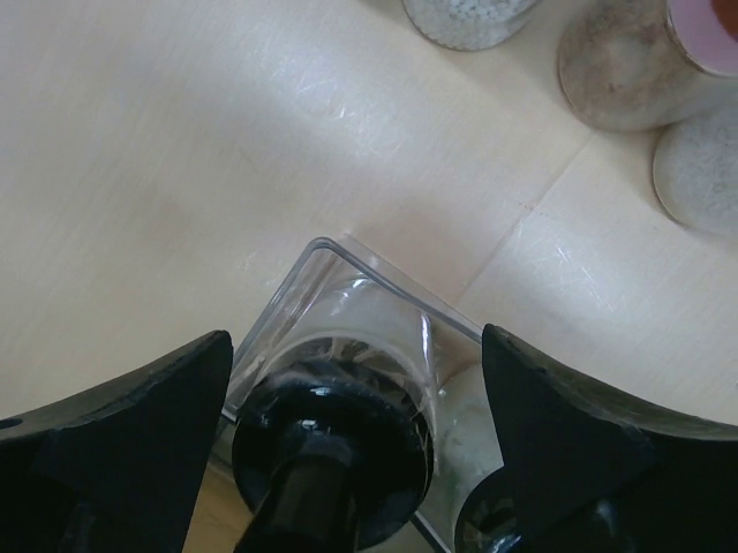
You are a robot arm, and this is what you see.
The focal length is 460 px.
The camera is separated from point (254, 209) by 9.0 in.
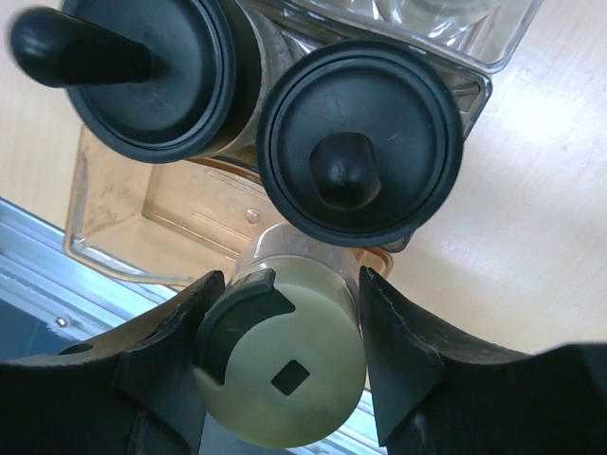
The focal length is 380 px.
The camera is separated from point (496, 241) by 8.8 in.
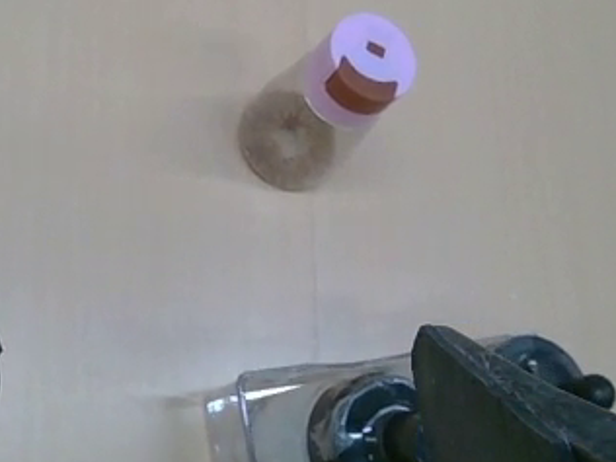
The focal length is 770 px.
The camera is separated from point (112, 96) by 16.6 in.
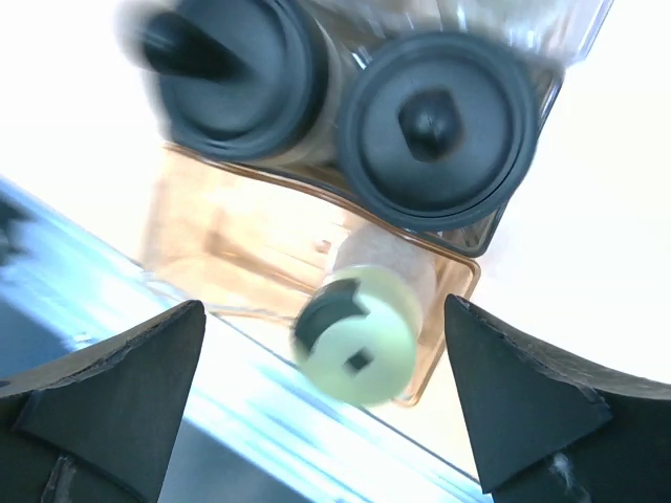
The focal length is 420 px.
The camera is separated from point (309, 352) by 6.3 in.
